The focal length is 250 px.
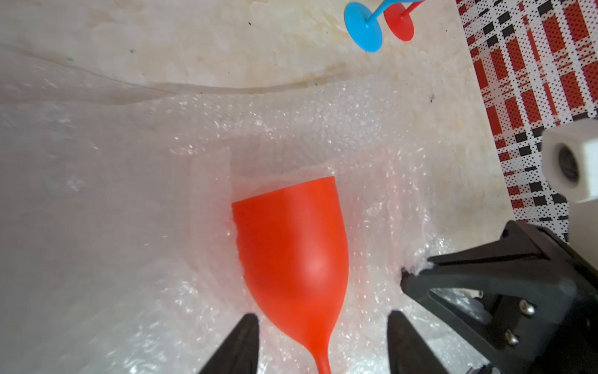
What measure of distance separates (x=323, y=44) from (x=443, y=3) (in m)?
0.391

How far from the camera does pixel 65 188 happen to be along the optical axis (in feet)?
0.619

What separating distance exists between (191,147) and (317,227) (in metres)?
0.138

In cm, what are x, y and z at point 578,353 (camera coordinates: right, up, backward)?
(14.2, -8.0, -11.7)

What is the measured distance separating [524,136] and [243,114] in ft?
2.060

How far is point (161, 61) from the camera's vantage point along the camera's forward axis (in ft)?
0.766

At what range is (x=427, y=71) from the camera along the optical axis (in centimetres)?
43.9

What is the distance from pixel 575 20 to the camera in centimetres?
43.3

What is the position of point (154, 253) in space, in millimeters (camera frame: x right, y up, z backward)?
(-106, -46, -199)

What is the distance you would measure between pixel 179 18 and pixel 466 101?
0.516m

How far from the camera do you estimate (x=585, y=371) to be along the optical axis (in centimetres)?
11.4

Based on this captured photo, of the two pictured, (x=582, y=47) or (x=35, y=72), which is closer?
(x=35, y=72)

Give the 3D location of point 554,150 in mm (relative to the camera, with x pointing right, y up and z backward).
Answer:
(139, 19, -125)

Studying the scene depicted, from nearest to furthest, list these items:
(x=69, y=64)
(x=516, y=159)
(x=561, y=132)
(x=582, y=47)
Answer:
(x=561, y=132) < (x=69, y=64) < (x=582, y=47) < (x=516, y=159)

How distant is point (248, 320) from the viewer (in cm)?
9.2

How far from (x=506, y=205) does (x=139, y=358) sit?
2.057ft

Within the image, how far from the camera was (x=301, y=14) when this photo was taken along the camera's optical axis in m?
0.321

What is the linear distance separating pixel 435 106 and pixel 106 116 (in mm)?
458

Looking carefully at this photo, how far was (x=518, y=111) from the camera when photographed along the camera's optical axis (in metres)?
0.531

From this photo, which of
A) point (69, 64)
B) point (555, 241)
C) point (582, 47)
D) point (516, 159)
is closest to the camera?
point (555, 241)

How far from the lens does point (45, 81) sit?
196 millimetres

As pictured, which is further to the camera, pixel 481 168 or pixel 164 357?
pixel 481 168
